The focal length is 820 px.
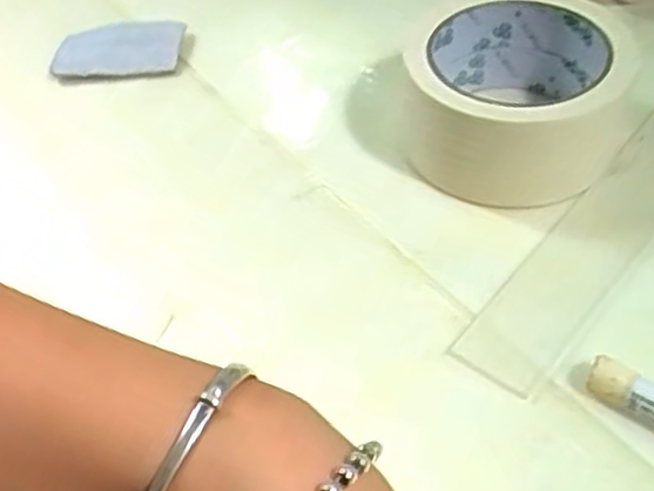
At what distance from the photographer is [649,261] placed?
0.335m

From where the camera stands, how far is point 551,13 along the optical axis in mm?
373

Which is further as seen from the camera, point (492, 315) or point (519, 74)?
point (519, 74)

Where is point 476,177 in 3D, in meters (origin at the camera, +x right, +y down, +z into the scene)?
(0.063, -0.029, 0.344)

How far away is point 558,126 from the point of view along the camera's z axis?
12.62 inches

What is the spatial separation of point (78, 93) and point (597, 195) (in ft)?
0.902

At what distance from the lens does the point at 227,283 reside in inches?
15.83

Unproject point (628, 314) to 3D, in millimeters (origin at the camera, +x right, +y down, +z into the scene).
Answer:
(119, 27, 320)

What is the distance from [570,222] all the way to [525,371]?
3.07 inches

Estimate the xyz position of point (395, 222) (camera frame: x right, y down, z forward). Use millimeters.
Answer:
(30, -10, 360)

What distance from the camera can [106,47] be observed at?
448 millimetres

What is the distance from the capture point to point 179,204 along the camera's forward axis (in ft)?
1.396

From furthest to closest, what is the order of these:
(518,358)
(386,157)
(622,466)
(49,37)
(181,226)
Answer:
(49,37) > (181,226) > (386,157) > (518,358) > (622,466)

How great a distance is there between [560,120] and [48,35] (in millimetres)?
315

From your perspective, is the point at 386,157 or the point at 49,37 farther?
the point at 49,37

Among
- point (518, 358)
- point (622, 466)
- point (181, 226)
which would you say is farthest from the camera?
point (181, 226)

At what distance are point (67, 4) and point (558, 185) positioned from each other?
328 mm

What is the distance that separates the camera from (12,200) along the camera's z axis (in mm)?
442

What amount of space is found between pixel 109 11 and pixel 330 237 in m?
0.220

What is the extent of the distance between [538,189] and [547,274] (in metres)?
0.039

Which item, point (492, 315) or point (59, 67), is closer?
point (492, 315)

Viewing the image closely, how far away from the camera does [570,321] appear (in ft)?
1.033

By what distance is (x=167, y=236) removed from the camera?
1.400ft
